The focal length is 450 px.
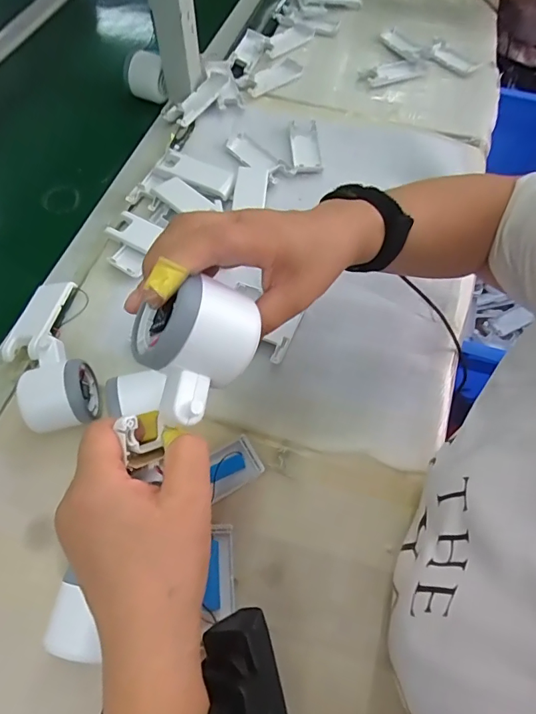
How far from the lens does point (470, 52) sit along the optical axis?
0.695m

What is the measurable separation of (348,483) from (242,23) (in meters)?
0.684

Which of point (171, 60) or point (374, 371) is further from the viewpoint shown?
point (171, 60)

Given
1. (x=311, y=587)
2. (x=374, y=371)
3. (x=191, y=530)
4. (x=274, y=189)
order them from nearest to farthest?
(x=191, y=530) < (x=311, y=587) < (x=374, y=371) < (x=274, y=189)

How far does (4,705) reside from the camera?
0.325 metres

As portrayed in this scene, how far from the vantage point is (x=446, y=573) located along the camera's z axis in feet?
0.842

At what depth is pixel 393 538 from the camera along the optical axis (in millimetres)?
381

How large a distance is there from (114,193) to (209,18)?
56.2cm

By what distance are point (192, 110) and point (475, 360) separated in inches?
19.11

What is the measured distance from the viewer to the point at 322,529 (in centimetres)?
38.7

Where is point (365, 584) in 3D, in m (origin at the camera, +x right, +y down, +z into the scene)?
(0.078, 0.183, 0.363)

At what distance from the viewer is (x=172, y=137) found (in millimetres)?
600

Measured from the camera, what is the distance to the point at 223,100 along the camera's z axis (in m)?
0.619

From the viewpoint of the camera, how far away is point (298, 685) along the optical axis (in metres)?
0.334

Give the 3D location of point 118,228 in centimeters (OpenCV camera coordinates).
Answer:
(-17.4, -14.9, 52.3)

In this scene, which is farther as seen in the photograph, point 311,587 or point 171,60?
point 171,60

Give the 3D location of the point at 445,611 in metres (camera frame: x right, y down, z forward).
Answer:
(0.093, 0.134, 0.238)

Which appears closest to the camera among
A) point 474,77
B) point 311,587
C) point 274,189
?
point 311,587

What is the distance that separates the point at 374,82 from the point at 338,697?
0.732 metres

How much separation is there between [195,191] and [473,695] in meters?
0.513

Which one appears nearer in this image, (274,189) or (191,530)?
(191,530)

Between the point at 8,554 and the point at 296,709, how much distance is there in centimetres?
25.2

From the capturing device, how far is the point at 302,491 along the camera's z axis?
40.2cm
